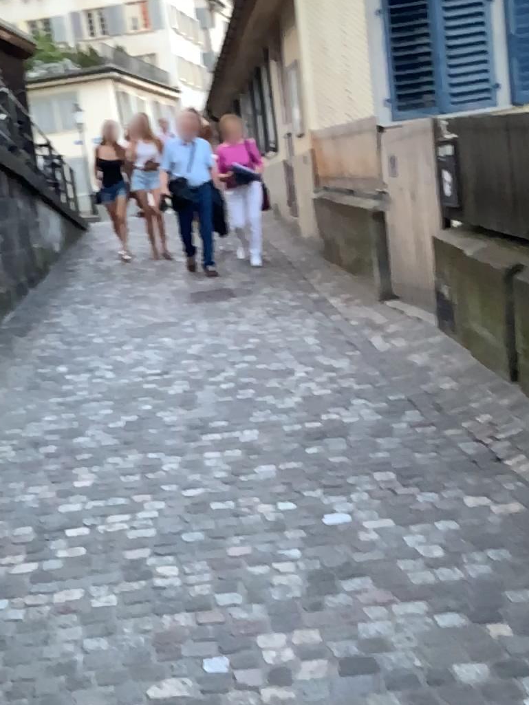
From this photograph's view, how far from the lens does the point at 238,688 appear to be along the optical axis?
8.97 ft

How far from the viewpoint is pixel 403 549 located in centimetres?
356

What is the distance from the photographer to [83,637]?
3.11 metres

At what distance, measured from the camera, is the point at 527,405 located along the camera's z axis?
492cm

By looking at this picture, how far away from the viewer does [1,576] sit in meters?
3.65

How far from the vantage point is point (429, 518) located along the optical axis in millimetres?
3809

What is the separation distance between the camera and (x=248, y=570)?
3.52 m

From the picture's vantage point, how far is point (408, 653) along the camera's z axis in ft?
9.37
